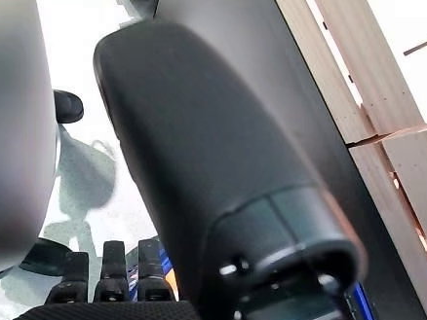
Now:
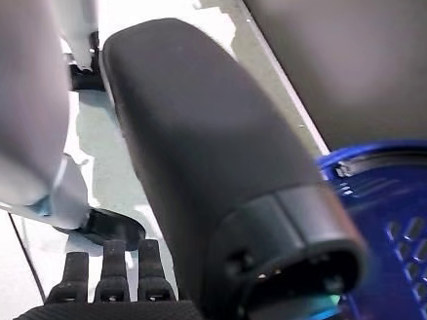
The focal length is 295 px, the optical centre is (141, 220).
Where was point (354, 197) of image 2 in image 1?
hidden
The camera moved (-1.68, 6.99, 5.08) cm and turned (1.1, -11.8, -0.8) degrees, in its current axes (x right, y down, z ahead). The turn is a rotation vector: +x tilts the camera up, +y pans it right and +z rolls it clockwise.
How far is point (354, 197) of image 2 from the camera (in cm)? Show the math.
Match in image 1: hidden, so can't triangulate
Depth ≈ 36.0 cm
